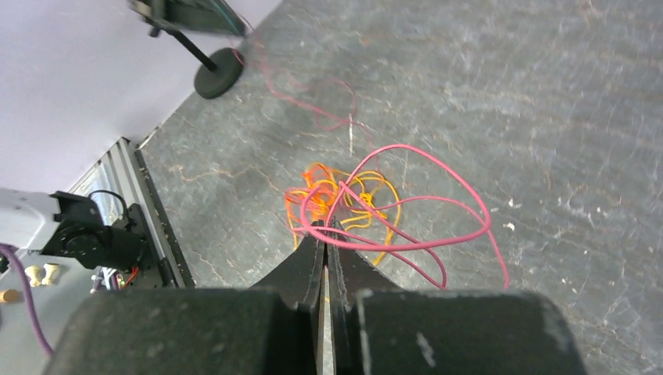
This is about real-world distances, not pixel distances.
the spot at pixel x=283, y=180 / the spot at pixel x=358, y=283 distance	42.0 cm
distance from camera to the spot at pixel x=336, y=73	52.9 cm
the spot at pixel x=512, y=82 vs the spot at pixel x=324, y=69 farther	The spot at pixel x=324, y=69
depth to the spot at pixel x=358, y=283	8.0 cm
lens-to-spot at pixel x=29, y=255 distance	69.6 cm
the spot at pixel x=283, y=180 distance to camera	49.2 cm
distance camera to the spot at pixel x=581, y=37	38.1 cm
